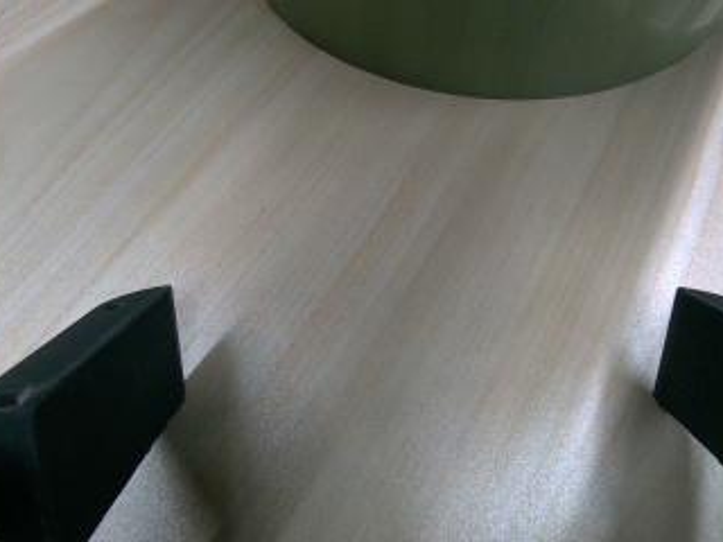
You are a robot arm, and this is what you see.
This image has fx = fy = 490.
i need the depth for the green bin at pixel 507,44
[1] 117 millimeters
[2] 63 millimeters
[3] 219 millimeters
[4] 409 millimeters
[1] 117 millimeters
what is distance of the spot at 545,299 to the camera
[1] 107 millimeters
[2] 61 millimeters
[1] 107 millimeters
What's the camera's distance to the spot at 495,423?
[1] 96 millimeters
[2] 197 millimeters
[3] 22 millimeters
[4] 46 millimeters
[1] 96 millimeters
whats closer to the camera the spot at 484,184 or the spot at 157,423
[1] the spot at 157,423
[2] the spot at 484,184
[1] the spot at 157,423
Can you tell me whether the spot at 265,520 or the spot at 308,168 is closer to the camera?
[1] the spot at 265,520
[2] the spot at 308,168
[1] the spot at 265,520
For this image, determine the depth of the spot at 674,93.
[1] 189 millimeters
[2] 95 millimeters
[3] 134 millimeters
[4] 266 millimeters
[3] 134 millimeters
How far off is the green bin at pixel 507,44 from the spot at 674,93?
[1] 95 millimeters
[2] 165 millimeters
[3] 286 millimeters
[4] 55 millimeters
[4] 55 millimeters
